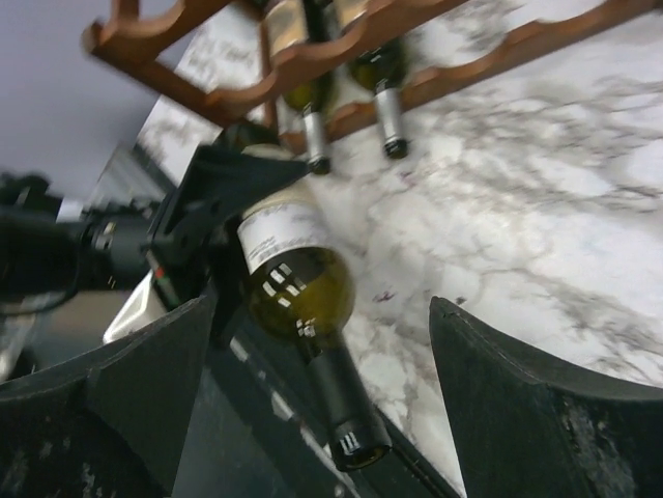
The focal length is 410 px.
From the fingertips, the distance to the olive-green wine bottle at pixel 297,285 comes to 9 cm.
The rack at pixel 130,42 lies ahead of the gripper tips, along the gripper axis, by 25 cm.
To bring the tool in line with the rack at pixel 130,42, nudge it left.
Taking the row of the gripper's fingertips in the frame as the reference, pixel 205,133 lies above it.
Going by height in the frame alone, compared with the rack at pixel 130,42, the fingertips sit lower.
